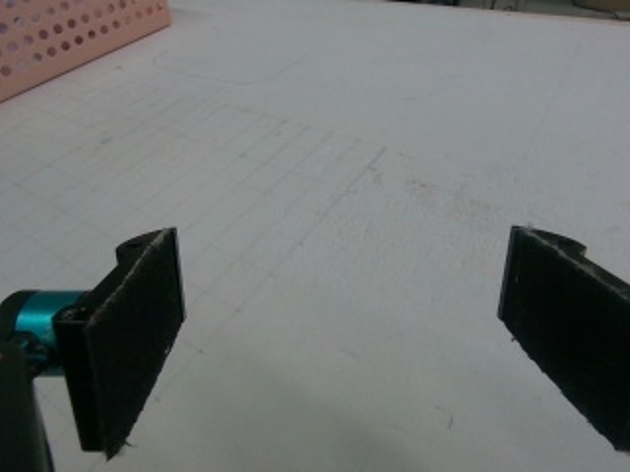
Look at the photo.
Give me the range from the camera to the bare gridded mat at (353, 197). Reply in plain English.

Maybe 23.6 centimetres.

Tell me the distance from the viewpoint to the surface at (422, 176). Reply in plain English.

Maybe 24.4 centimetres.

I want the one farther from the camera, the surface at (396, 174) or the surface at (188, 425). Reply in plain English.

That's the surface at (396, 174).

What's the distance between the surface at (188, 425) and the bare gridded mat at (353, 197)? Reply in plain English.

Around 14.0 centimetres, point to point.

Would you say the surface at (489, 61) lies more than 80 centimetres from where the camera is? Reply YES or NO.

NO

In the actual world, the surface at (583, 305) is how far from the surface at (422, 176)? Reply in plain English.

The distance is about 17.3 centimetres.

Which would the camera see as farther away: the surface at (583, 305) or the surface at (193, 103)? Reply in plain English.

The surface at (193, 103) is the farther one.

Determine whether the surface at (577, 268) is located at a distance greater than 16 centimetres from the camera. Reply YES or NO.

NO

